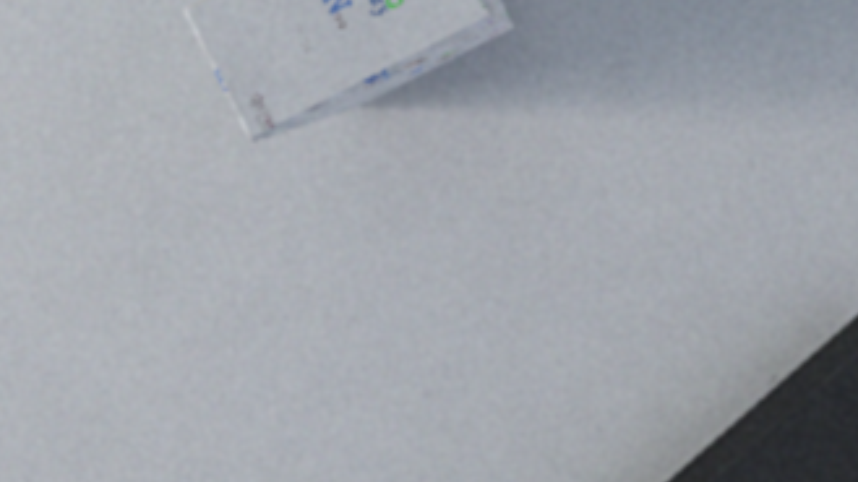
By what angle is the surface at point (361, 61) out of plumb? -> 89 degrees.
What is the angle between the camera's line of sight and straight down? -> 10 degrees.
